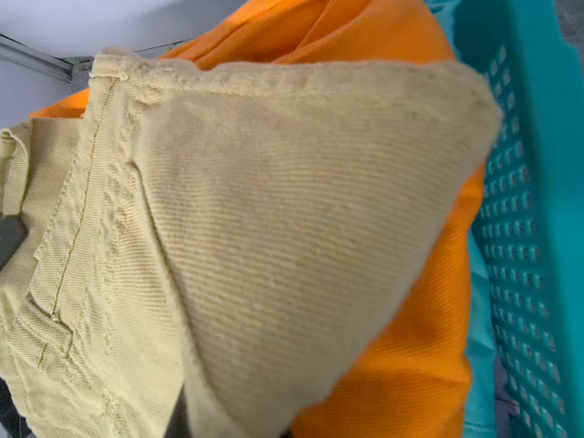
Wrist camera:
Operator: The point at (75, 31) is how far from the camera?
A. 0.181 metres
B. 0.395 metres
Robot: B. 0.395 metres
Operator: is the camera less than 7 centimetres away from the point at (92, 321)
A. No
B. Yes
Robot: A. No
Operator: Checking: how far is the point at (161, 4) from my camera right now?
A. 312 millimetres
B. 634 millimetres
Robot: A. 312 millimetres
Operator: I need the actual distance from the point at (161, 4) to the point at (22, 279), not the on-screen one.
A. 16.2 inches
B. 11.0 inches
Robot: B. 11.0 inches
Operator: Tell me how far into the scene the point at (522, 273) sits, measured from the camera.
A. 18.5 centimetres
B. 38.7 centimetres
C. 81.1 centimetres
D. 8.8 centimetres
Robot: A. 18.5 centimetres
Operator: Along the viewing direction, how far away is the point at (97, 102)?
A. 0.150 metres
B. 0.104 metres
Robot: A. 0.150 metres
